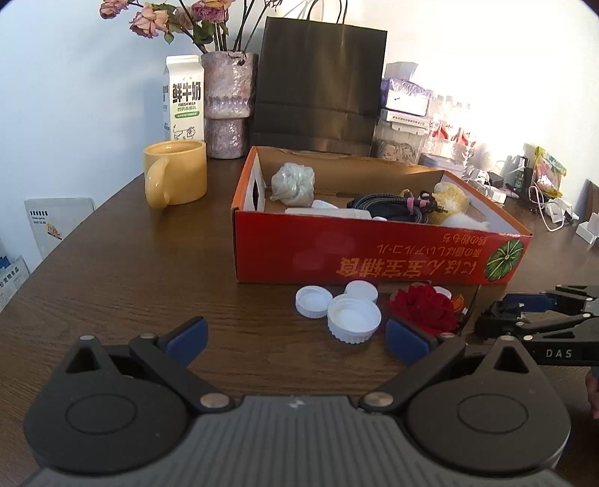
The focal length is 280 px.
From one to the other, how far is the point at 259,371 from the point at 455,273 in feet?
0.701

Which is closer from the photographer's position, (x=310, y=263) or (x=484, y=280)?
(x=310, y=263)

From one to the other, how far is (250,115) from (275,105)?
58 mm

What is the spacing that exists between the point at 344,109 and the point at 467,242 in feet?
1.352

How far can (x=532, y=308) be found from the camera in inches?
7.95

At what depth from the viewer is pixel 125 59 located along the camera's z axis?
51.2 cm

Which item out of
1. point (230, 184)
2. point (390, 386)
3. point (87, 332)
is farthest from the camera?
point (230, 184)

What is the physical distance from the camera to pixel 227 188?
0.432 metres

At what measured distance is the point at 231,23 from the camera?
18.48 inches

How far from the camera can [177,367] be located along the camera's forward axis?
0.233 feet

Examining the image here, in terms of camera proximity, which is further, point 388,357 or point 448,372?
point 388,357

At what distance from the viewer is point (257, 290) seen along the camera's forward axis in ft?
0.782

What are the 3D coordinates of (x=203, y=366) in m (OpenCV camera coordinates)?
(-0.063, 0.078, 0.168)

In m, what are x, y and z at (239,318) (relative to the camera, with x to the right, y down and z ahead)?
(-0.045, 0.053, 0.209)

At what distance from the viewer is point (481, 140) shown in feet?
2.080

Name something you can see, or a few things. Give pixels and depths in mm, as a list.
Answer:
- yellow mug (176,174): 341 mm
- black paper bag (318,86): 502 mm
- red cardboard box (374,255): 232 mm
- milk carton (184,99): 452 mm
- rose (425,307): 191 mm

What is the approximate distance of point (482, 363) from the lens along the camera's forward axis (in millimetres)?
68

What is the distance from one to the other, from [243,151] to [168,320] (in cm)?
48.0
